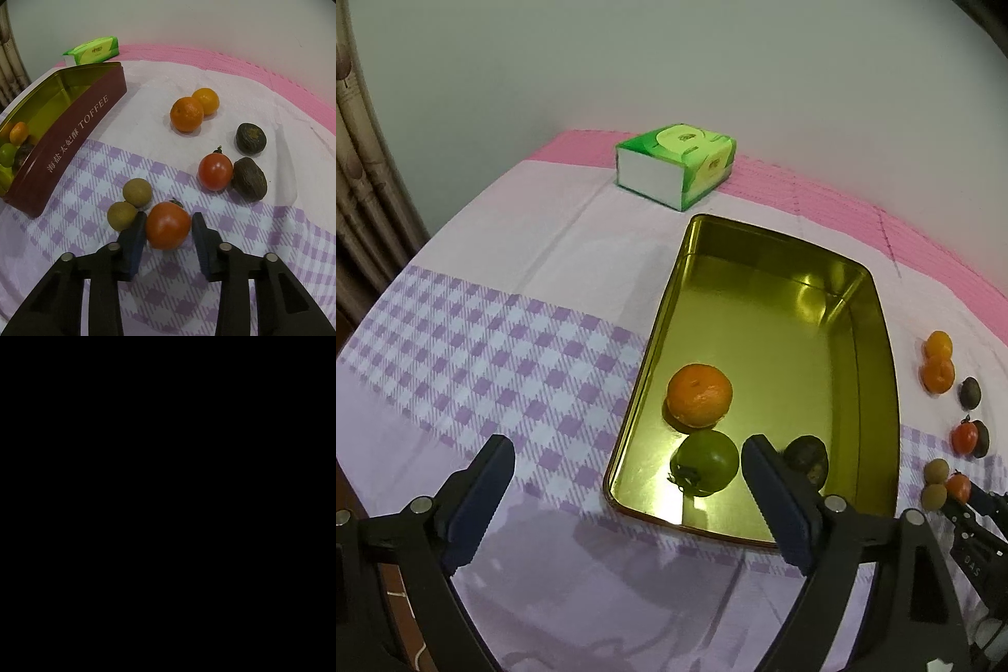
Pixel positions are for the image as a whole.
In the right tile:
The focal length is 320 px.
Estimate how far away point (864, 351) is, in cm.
21.6
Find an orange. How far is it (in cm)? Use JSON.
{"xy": [700, 396], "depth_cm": 18.1}
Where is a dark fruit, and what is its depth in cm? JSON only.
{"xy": [809, 457], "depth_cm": 16.1}
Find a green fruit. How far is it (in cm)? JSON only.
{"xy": [705, 463], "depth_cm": 16.0}
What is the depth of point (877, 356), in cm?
19.2
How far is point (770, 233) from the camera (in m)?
0.240
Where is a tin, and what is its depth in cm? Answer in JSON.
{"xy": [878, 373], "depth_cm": 18.6}
